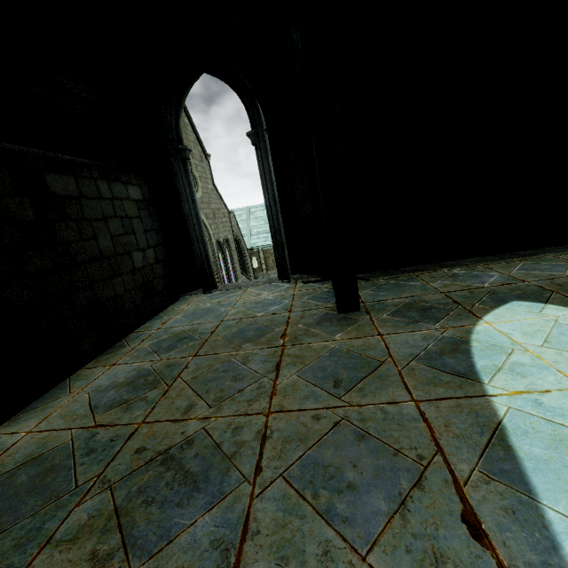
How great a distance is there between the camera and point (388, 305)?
4.30 metres

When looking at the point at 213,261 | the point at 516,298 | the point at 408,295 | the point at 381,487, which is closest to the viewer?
the point at 381,487

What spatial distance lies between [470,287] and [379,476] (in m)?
3.77

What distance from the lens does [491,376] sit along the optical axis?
2.40 metres

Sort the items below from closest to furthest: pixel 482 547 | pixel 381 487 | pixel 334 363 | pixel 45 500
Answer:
pixel 482 547 → pixel 381 487 → pixel 45 500 → pixel 334 363

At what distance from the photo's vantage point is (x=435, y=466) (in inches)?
67.9

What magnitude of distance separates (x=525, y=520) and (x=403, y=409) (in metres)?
0.89

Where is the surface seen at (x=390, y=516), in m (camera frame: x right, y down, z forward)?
(0.57, 1.23, 1.50)

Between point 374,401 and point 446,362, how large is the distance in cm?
89

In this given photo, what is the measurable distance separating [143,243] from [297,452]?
5263mm

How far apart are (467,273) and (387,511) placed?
472 centimetres

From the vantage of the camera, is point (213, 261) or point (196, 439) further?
point (213, 261)

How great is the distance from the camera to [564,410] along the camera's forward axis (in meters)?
1.95

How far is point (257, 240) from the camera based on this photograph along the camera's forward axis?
41625 millimetres

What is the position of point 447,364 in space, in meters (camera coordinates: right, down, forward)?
(1.54, 0.75, 2.67)

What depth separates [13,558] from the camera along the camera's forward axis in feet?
5.33

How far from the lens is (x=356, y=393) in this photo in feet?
8.18

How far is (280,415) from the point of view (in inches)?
94.0

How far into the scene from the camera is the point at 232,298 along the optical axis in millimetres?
6215

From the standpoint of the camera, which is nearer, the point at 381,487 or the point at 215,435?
the point at 381,487

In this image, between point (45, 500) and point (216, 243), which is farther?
point (216, 243)

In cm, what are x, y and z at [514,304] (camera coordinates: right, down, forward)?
(293, 27, 361)

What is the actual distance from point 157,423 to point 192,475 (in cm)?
78
